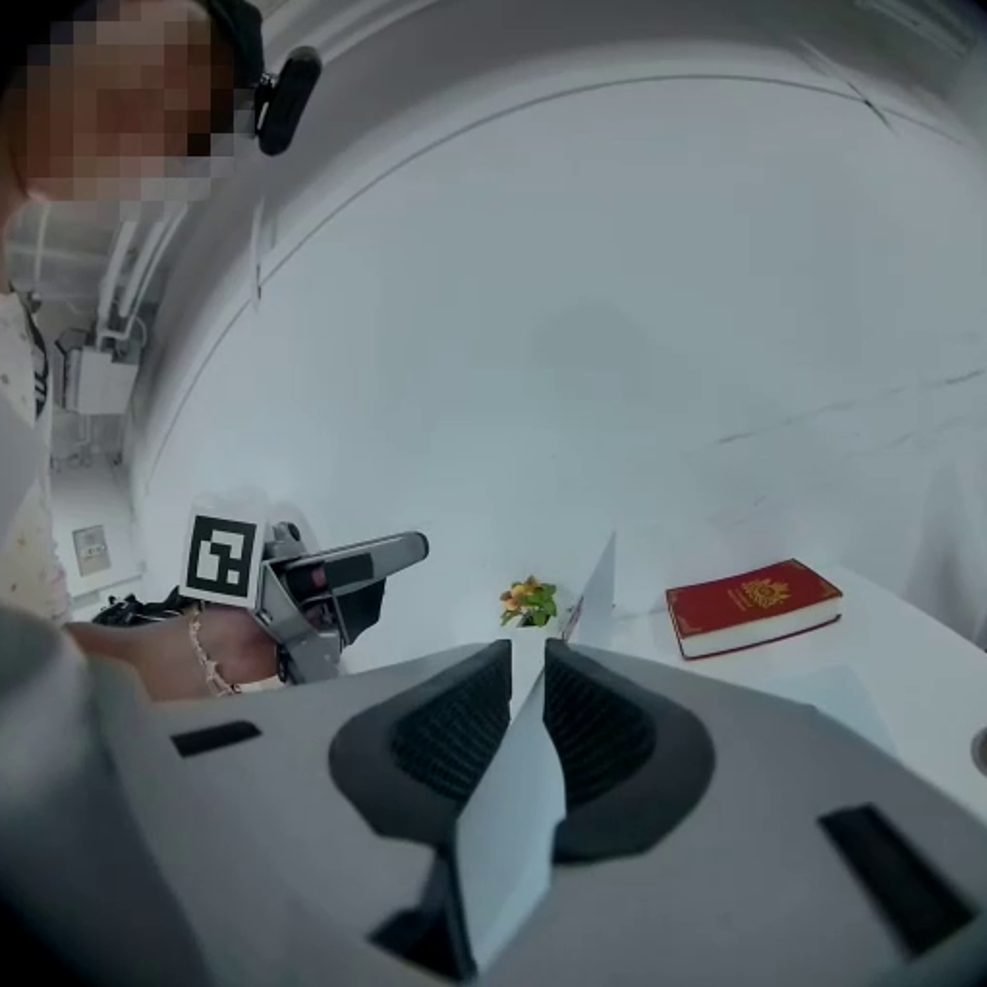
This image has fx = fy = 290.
Q: the flowers at (530, 601), width
No need to be exact.
A: around 11 centimetres
Q: how far away is the flowers at (530, 601) from the camera in this shot
No need to be exact.
A: around 54 centimetres
